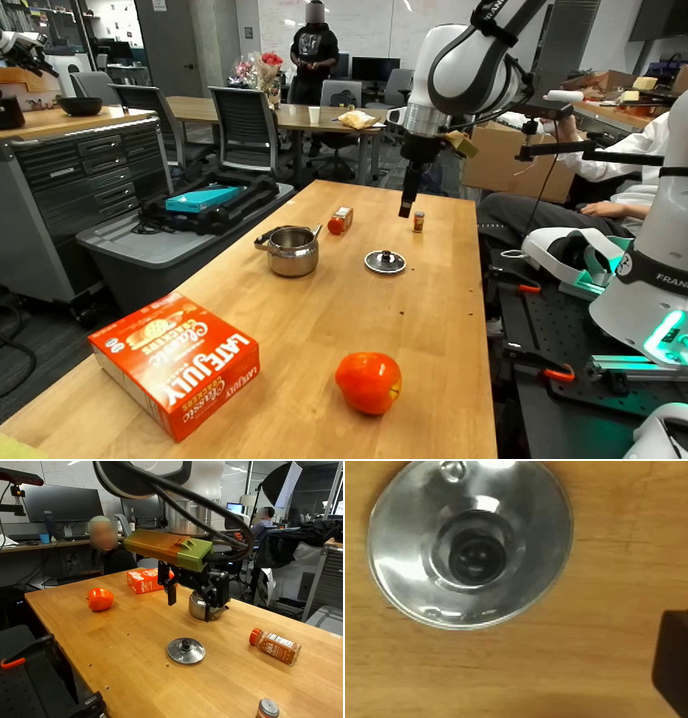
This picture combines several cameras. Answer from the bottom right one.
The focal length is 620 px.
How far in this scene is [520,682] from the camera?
1.130ft

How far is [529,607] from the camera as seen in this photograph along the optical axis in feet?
1.016

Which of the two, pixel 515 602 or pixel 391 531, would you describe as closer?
pixel 391 531

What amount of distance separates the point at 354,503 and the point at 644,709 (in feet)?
0.667

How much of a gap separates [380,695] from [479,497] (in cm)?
12.6

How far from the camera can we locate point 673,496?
1.018ft

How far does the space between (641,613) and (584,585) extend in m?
0.036

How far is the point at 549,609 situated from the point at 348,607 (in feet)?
0.334

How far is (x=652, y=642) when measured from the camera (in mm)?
351

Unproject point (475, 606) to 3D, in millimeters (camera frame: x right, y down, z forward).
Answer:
(-20, 8, 297)

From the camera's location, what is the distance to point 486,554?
10.71 inches

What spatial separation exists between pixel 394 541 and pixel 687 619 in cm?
15.1

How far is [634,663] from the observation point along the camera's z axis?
13.99 inches

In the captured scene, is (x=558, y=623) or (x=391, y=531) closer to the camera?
(x=391, y=531)

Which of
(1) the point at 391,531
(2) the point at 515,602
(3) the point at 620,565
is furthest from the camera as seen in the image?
(3) the point at 620,565

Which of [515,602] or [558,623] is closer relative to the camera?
[515,602]

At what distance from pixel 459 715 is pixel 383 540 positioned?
0.120m

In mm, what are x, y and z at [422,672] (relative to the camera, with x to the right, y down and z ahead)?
(-49, 44, 326)

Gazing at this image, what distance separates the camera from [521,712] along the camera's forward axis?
35.4cm

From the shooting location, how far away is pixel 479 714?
349mm

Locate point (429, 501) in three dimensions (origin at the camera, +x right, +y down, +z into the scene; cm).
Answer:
(-3.8, -3.8, 26.8)

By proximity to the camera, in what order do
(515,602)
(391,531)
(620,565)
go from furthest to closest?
(620,565)
(515,602)
(391,531)

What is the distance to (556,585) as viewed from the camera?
319mm
